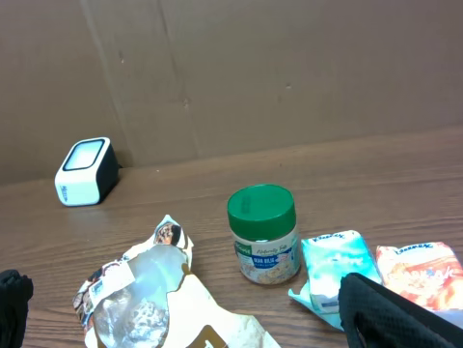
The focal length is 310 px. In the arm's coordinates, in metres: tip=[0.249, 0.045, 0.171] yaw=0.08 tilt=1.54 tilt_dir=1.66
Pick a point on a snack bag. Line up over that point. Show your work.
Snack bag: at (421, 270)
Going straight down, the gripper lands: below the picture
Error right in the picture ~ 0.147 m
Error up in the picture ~ 0.108 m
Picture right, in the arm's axes = (cos(yaw), sin(yaw)) = (cos(0.08), sin(0.08)) = (0.997, 0.080)
Picture up, in the arm's axes = (-sin(yaw), cos(yaw)) = (-0.080, 0.997)
Move = error right * picture right + error up * picture up = 0.147 * (0.997, 0.080) + 0.108 * (-0.080, 0.997) = (0.138, 0.119) m
Goal = tip + move = (0.249, 0.045) + (0.138, 0.119) = (0.387, 0.164) m
Length of the move = sqrt(0.138**2 + 0.119**2) = 0.182 m
Lined up already (within 0.02 m)? 0.182 >= 0.02, so no
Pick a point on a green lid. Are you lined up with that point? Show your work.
Green lid: at (260, 206)
Going straight down, the gripper lands: below the picture
Error right in the picture ~ 0.045 m
Error up in the picture ~ 0.186 m
Picture right, in the arm's axes = (cos(yaw), sin(yaw)) = (cos(0.08), sin(0.08)) = (0.997, 0.080)
Picture up, in the arm's axes = (-sin(yaw), cos(yaw)) = (-0.080, 0.997)
Move = error right * picture right + error up * picture up = 0.045 * (0.997, 0.080) + 0.186 * (-0.080, 0.997) = (0.030, 0.189) m
Goal = tip + move = (0.249, 0.045) + (0.030, 0.189) = (0.279, 0.234) m
Length of the move = sqrt(0.030**2 + 0.189**2) = 0.191 m
Lined up (within 0.02 m)? 0.191 >= 0.02, so no
